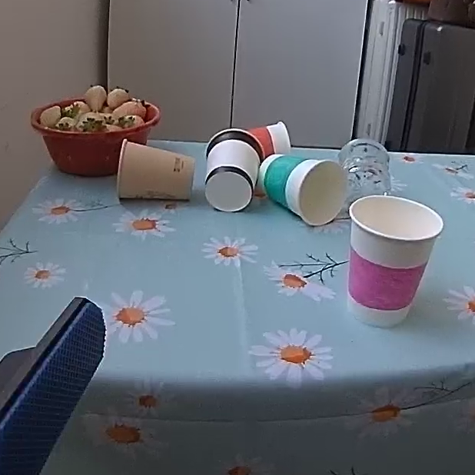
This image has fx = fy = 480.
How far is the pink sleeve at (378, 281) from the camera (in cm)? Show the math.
Actual size ≈ 5.6 cm
Endpoints: (348, 276), (416, 289)
Apparent size = √((416 - 348)² + (289 - 276)²) = 69 px
Depth = focal length × actual size / apparent size = 480 × 5.6 / 69 = 39.0 cm
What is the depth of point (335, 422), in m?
0.326
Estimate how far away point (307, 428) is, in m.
0.324
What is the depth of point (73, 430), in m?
0.295
